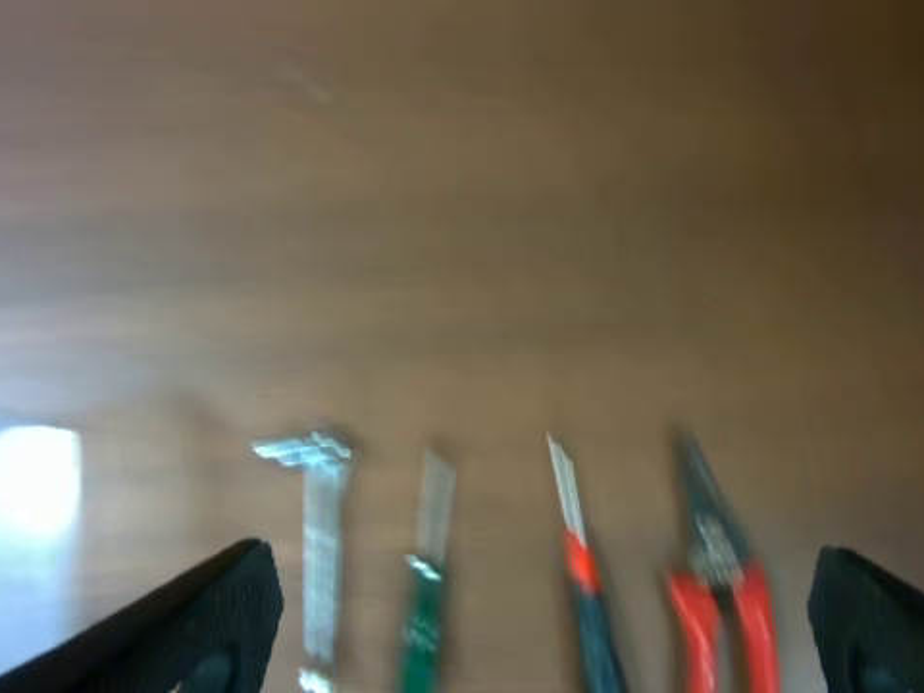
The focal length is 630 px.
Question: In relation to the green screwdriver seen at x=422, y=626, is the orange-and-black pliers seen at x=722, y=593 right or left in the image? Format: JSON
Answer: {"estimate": "right"}

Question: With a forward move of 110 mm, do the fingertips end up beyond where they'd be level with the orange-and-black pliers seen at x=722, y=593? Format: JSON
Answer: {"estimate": false}

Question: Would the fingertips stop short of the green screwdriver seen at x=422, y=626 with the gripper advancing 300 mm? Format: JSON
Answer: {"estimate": false}

